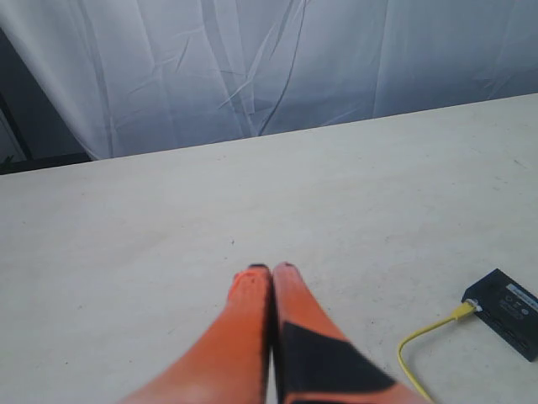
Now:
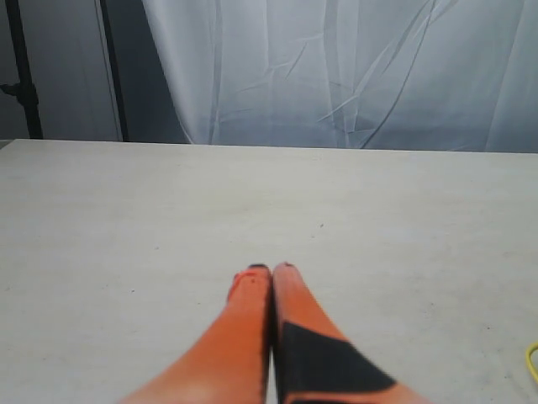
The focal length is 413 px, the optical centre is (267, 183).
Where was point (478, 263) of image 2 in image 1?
[365, 254]
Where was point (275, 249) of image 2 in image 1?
[192, 281]
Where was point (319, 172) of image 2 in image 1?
[225, 175]
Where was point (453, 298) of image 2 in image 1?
[345, 297]
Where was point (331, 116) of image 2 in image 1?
[229, 102]
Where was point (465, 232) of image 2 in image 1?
[354, 222]
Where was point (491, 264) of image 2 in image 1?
[375, 253]
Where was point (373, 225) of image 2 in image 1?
[278, 230]
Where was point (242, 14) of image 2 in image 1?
[113, 17]
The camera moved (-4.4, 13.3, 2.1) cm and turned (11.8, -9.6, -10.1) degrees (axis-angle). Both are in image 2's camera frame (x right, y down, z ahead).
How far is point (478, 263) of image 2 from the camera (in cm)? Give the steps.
In image 1: (365, 254)
Lens distortion: small
Corrected for the turn = (365, 254) rotated by (-11.8, 9.6, 10.1) degrees = (427, 378)
Shift in y = 378 - 263 = 115 px
Pixels from centre = 378 - 183 = 195 px
Depth = (focal length × move down - pixels from centre × move ahead) / shift = (413 × 13.3 - 195 × 2.1) / 115 = (5492.9 - 409.5) / 115 = 5083.4 / 115 = 44.2 cm
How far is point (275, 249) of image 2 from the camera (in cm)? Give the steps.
In image 1: (192, 281)
Lens distortion: small
Corrected for the turn = (192, 281) rotated by (-11.8, 9.6, 10.1) degrees = (235, 364)
Shift in y = 364 - 249 = 115 px
Pixels from centre = 364 - 183 = 181 px
Depth = (focal length × move down - pixels from centre × move ahead) / shift = (413 × 13.3 - 181 × 2.1) / 115 = (5492.9 - 380.1) / 115 = 5112.8 / 115 = 44.5 cm
